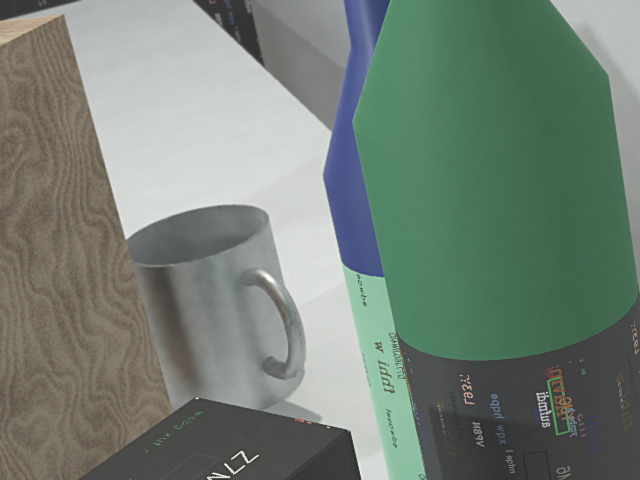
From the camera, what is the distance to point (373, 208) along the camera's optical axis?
51.5 centimetres

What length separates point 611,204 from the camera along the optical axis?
1.640 ft

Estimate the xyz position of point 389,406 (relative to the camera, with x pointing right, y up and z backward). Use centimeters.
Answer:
(2.9, -7.0, -62.9)

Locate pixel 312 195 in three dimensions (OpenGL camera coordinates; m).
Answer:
(-0.006, 0.034, -1.161)

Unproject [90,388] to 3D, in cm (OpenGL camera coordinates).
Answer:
(-11.4, -7.4, -75.1)

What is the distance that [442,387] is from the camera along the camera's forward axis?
1.700 feet

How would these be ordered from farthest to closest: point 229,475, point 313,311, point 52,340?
point 313,311 > point 52,340 > point 229,475

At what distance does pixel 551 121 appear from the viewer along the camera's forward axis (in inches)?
18.70

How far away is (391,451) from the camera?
64.3cm

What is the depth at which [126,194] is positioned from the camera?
1.259 meters

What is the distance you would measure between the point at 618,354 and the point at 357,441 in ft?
0.973

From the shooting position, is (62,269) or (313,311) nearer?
(62,269)

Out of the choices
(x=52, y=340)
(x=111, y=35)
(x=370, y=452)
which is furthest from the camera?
(x=111, y=35)

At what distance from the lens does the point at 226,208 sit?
0.882 metres

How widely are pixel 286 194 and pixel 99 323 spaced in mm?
433

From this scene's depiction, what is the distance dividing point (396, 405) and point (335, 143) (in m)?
0.113

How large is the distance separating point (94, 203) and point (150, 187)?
20.10 inches

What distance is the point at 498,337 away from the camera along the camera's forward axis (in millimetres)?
499

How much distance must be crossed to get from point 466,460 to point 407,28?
0.500 feet

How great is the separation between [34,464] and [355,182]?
0.233m

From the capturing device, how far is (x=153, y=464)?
1.501ft

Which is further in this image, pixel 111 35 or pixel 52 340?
pixel 111 35

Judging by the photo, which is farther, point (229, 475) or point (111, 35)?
point (111, 35)
